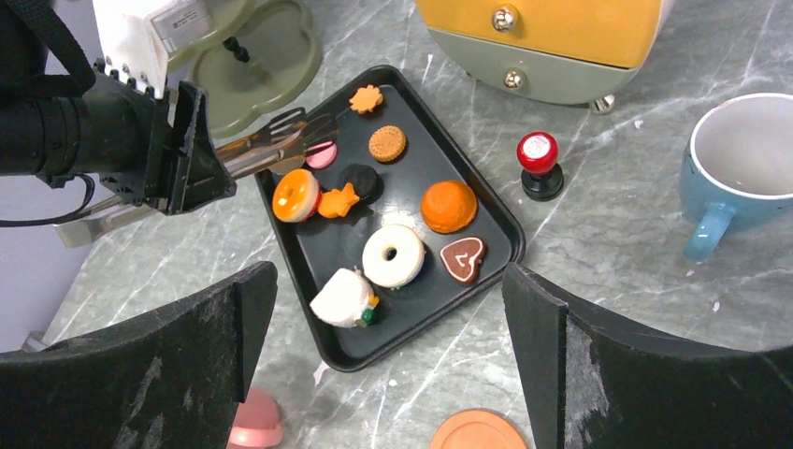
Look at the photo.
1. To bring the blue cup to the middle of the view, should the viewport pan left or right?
right
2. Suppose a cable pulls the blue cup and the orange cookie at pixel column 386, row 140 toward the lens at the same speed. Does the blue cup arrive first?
yes
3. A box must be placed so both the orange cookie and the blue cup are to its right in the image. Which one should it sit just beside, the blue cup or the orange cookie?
the orange cookie
